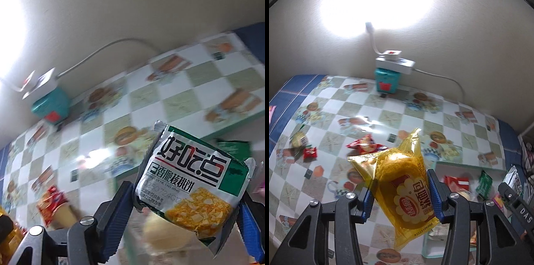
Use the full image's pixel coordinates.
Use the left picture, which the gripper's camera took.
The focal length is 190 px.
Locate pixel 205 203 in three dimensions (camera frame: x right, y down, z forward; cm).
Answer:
(3.7, 3.8, 8.8)

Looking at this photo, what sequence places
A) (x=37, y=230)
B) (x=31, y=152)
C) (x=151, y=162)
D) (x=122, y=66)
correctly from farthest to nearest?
(x=31, y=152), (x=122, y=66), (x=151, y=162), (x=37, y=230)

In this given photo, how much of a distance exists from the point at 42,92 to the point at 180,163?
0.420m

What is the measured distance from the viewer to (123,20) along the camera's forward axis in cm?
37.5

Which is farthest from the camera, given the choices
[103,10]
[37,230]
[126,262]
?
[103,10]

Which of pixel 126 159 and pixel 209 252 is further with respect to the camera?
pixel 126 159

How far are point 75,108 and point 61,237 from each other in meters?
0.451

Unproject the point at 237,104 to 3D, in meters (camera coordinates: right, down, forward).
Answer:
(0.174, -0.049, 0.274)

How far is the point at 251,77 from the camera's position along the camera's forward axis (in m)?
0.285

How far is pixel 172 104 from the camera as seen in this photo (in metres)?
0.341

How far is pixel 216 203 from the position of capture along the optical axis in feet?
0.281

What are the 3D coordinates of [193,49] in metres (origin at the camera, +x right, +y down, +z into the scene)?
(0.134, -0.196, 0.389)

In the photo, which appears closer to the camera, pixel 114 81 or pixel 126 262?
pixel 126 262

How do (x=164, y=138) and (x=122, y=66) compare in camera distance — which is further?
(x=122, y=66)

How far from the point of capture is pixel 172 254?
0.193 m

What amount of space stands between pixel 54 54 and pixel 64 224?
377mm

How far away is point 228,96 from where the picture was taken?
11.42 inches

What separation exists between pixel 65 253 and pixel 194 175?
0.259ft

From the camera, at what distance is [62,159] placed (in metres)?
0.410

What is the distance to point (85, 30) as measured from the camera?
38.1cm

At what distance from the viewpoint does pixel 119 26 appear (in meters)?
0.383

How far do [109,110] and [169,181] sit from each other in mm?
334

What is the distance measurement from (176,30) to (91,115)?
290mm
